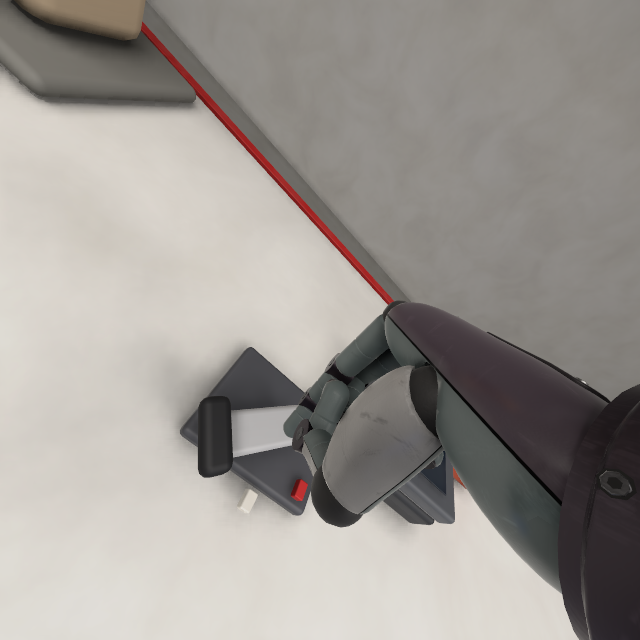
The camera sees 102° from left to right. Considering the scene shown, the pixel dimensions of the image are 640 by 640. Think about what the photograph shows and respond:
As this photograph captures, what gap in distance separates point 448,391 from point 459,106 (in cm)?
262.5

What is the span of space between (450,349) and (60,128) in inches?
25.05

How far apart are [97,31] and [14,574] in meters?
0.80

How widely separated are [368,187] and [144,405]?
2.60 meters

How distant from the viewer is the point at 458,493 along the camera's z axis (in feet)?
2.16

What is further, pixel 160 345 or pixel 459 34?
pixel 459 34

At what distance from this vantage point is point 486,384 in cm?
6.3

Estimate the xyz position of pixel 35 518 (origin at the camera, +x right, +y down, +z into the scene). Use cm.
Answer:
(-25.7, 17.9, 23.1)

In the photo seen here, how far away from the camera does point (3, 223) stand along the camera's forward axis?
30.8 cm

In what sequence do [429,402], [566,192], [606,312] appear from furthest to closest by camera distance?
[606,312] > [566,192] > [429,402]

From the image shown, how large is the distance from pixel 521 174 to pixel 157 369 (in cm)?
272.1

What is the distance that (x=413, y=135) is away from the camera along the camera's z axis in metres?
2.09

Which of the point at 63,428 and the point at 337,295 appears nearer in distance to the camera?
the point at 63,428

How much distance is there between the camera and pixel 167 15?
216.9 cm

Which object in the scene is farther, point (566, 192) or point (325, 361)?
point (566, 192)

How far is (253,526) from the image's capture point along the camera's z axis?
0.34 m

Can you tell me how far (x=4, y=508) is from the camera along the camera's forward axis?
22.3cm

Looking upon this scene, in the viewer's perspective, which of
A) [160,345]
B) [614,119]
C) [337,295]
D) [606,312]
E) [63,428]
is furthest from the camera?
[606,312]

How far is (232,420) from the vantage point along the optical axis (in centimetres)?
29.3

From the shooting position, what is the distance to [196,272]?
1.471ft

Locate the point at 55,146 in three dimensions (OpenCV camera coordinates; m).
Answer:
(-0.399, -0.262, 0.388)

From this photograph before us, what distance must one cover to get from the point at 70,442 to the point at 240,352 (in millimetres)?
222

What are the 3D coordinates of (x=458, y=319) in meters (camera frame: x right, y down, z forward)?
(0.051, 0.000, 0.095)
